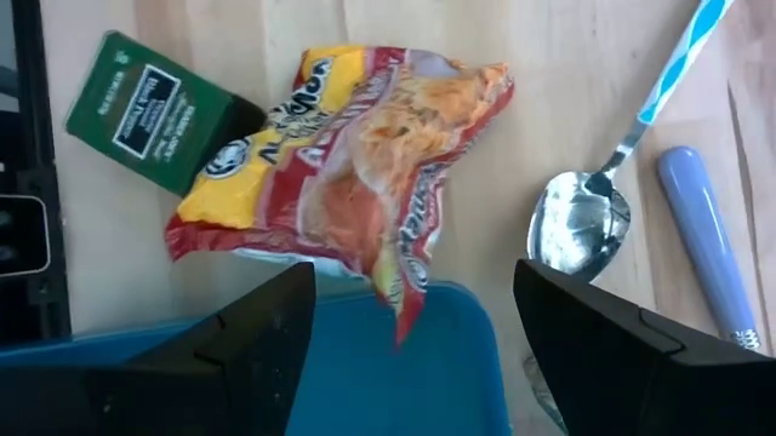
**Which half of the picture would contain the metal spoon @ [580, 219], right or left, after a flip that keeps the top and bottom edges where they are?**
left

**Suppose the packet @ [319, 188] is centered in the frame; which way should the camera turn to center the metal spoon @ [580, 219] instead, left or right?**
right

